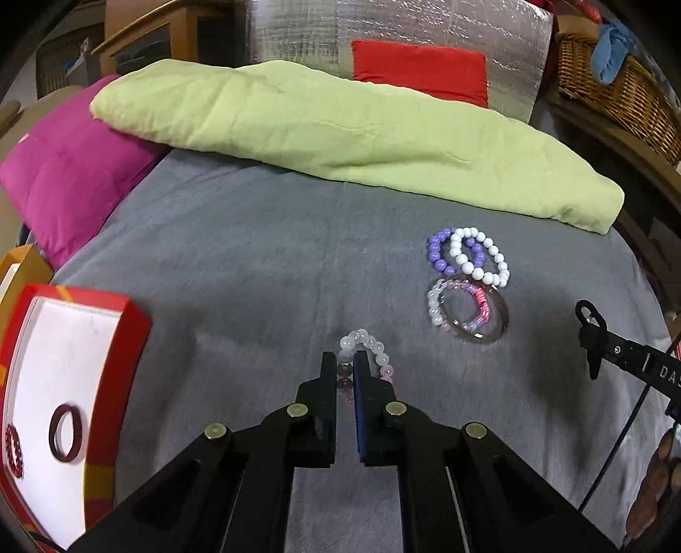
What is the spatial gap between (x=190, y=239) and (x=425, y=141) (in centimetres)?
27.6

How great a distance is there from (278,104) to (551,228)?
384mm

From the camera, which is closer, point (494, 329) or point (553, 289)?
point (494, 329)

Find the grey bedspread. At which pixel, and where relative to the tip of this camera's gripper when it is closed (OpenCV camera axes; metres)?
[256,264], offset (-0.067, -0.057, 0.072)

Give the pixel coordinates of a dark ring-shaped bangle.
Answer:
(66, 432)

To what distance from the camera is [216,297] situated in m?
0.18

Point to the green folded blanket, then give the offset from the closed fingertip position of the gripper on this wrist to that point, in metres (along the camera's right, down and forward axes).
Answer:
[341, 141], offset (0.001, -0.198, 0.119)

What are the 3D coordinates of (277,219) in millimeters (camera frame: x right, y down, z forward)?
(-60, -70, 239)

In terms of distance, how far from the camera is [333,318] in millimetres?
175

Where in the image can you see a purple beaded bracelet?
[443, 255]

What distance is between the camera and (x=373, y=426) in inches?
2.93

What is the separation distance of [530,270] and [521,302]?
5.3 centimetres

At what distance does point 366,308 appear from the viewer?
181mm

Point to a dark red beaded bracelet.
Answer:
[13, 451]

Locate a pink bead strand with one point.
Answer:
(468, 315)

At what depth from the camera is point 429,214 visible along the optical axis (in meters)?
0.26

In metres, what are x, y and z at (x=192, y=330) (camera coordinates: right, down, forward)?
(-0.104, 0.027, 0.162)

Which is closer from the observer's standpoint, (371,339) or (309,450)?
(309,450)

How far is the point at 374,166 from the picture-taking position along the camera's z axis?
275mm

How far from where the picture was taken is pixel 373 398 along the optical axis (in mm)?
86

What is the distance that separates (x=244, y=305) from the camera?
178mm

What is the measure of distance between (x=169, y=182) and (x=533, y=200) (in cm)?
50.0

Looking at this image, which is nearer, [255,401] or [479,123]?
[255,401]
